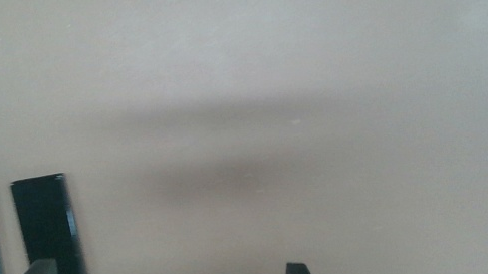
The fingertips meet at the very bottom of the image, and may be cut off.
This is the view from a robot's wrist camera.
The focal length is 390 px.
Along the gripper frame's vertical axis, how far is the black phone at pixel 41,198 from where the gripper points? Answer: 2.8 inches down
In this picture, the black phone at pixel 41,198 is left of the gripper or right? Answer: left
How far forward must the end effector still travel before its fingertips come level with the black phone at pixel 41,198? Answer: roughly 13.5 inches
